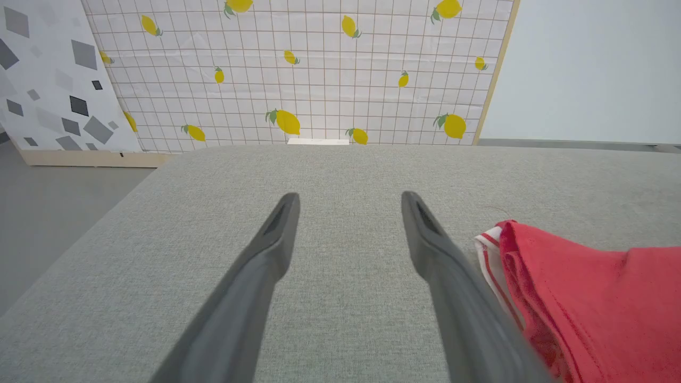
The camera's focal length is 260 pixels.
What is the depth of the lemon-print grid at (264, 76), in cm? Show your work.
Physical span ≈ 124.9 cm
Endpoints: (110, 76), (491, 76)
Span in pixels = 491 - 110 = 381 px
Depth = focal length * physical span / span in pixels = 260 * 124.9 / 381 = 85.2 cm
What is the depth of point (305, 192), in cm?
30.3
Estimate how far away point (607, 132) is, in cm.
111.1
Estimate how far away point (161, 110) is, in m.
0.891
